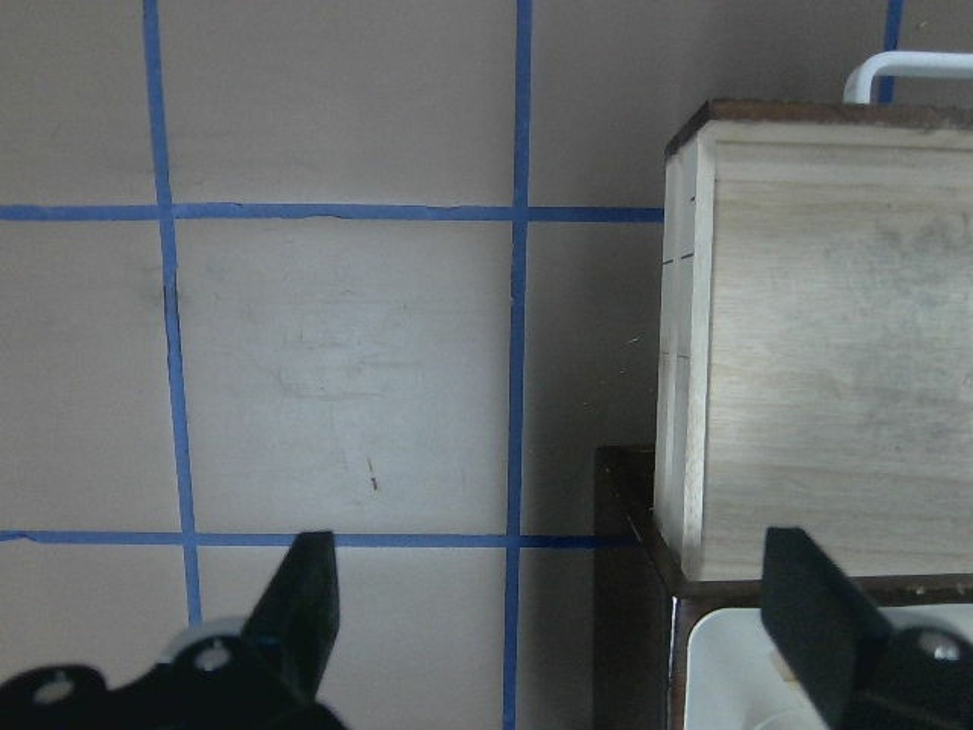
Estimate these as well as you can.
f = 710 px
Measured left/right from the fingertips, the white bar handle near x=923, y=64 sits 7 in right.
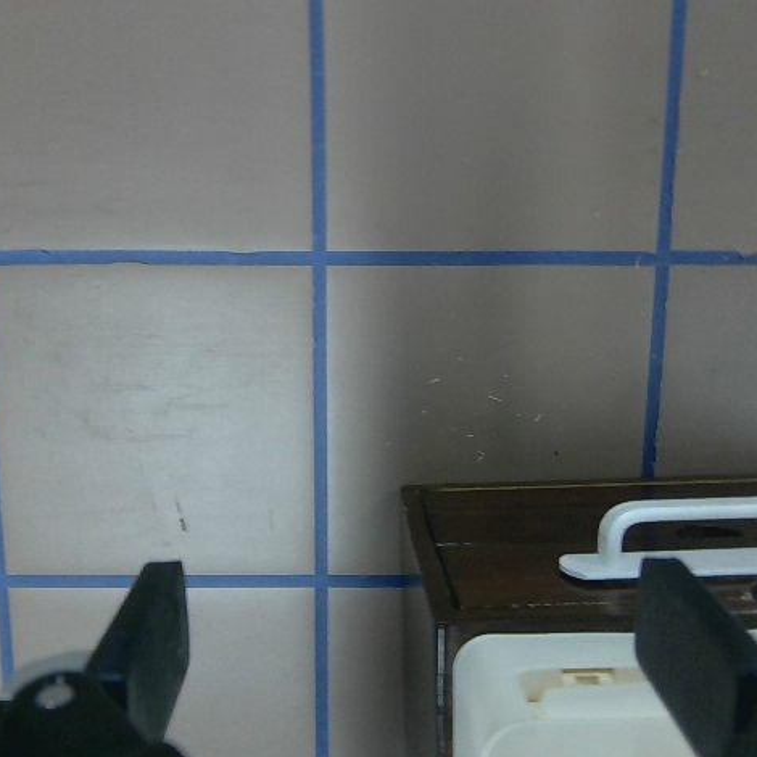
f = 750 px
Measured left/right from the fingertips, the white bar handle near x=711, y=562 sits 7 in right.
